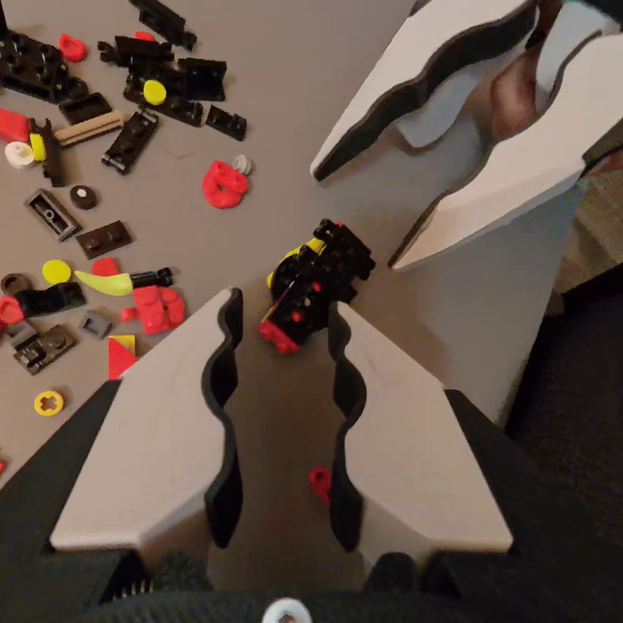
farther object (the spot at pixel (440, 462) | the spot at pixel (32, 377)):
the spot at pixel (32, 377)
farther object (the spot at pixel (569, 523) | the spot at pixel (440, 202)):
the spot at pixel (440, 202)
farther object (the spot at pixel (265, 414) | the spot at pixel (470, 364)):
the spot at pixel (470, 364)
